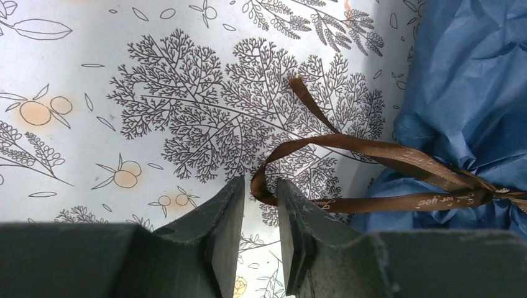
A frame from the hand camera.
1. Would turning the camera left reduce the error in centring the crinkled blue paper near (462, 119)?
no
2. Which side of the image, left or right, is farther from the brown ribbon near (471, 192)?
left
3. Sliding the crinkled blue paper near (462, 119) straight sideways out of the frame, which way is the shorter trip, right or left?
right
